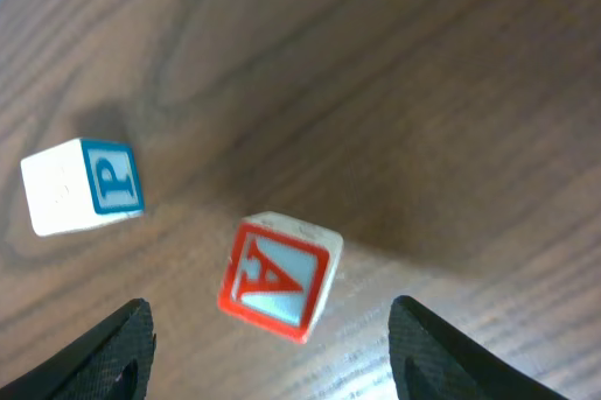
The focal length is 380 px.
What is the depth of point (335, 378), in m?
0.138
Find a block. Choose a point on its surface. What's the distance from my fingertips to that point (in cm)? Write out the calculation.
Where the fingertips would meet: at (265, 327), depth ≈ 9.5 cm
Block: at (81, 182), depth ≈ 13.6 cm
Forward = object depth − fingertip depth = 13.6 − 9.5 = 4.1 cm
Right of the fingertips ≈ -6.6 cm
Down from the fingertips ≈ -3.7 cm
Total distance = √(forward² + right² + down²) = √(4.1² + (-6.6)² + (-3.7)²) = 8.6 cm
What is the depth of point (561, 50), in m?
0.115
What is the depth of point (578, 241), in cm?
11.4
